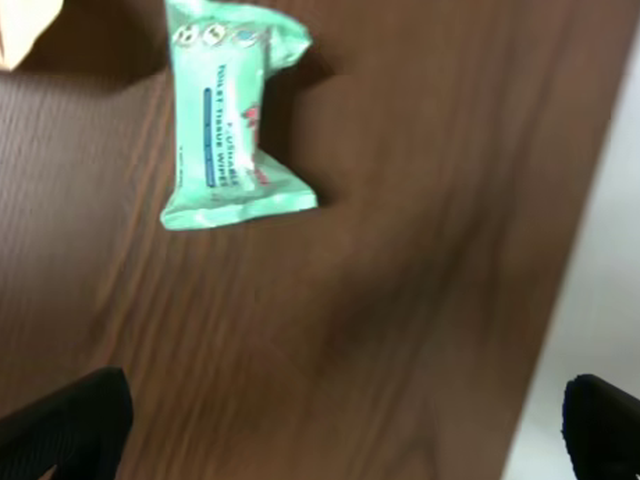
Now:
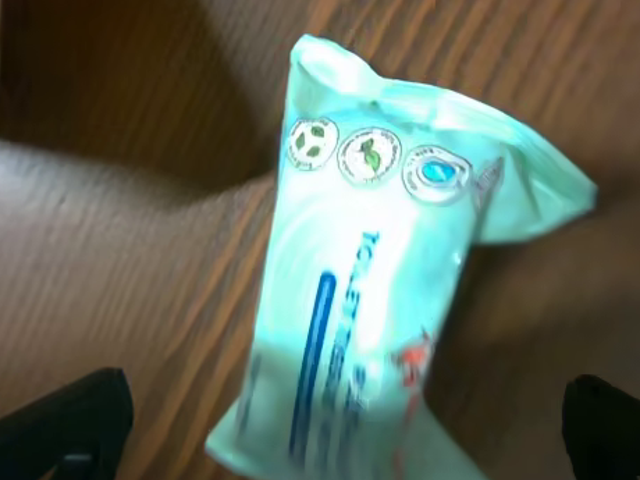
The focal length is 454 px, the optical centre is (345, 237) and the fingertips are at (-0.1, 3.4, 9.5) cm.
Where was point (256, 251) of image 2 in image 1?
[166, 112]
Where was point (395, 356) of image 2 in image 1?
[243, 113]
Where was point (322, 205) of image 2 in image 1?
[197, 60]
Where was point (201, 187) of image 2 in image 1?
[127, 79]
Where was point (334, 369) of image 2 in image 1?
[218, 127]
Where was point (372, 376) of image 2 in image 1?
[235, 123]
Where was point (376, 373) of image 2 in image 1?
[236, 122]
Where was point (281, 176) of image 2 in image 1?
[174, 54]
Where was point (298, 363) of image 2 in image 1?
[202, 132]
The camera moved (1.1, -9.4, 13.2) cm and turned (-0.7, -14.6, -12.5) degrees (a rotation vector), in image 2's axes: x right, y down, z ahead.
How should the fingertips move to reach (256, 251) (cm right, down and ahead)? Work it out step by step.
Same point in image 1: (166, 112)
Lens distortion: small
With the camera's turn undone = (166, 112) rotated by (0.7, 14.6, 12.5) degrees = (318, 91)
Shift in y = 91 - 251 = -160 px
Pixels from centre = 91 - 237 = -146 px
Depth = (focal length · move down - pixels from centre · move ahead) / shift = (454 · (-9.4) - (-146) · 13.2) / (-160) = (-4267.6 - (-1927.2)) / (-160) = -2340.4 / (-160) = 14.6 cm
Right of the camera = (x - centre x) · depth / focal length = (256 - 345) · 14.6 / 454 = -2.9 cm
Down from the camera = (y - centre y) · depth / focal length = (251 - 237) · 14.6 / 454 = 0.5 cm
Offset = (right, down, depth) - fingertips = (-2.9, 0.5, 14.6) - (-0.1, 3.4, 9.5) = (-2.8, -2.9, 5.1) cm
Between the fingers? no
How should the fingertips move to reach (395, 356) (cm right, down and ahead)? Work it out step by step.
Same point in image 1: (243, 113)
Lens distortion: small
With the camera's turn undone = (243, 113) rotated by (0.7, 14.6, 12.5) degrees = (389, 103)
Shift in y = 103 - 356 = -253 px
Pixels from centre = 103 - 237 = -134 px
Depth = (focal length · move down - pixels from centre · move ahead) / shift = (454 · (-9.4) - (-134) · 13.2) / (-253) = (-4267.6 - (-1768.8)) / (-253) = -2498.8 / (-253) = 9.9 cm
Right of the camera = (x - centre x) · depth / focal length = (395 - 345) · 9.9 / 454 = 1.1 cm
Down from the camera = (y - centre y) · depth / focal length = (356 - 237) · 9.9 / 454 = 2.6 cm
Offset = (right, down, depth) - fingertips = (1.1, 2.6, 9.9) - (-0.1, 3.4, 9.5) = (1.2, -0.8, 0.4) cm
Between the fingers? maybe
